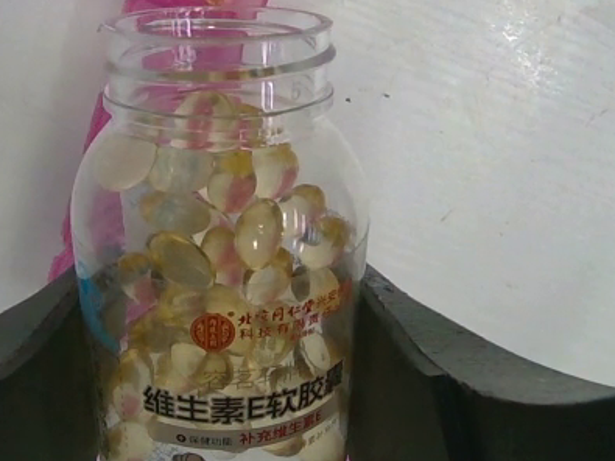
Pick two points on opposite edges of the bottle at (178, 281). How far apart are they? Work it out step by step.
Actual span ≈ 4.9 cm
Opposite edges: (78, 281), (358, 281)
Span in pixels = 358 - 78 = 280 px
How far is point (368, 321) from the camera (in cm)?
10.7
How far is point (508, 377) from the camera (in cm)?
7.3
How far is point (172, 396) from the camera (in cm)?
9.7
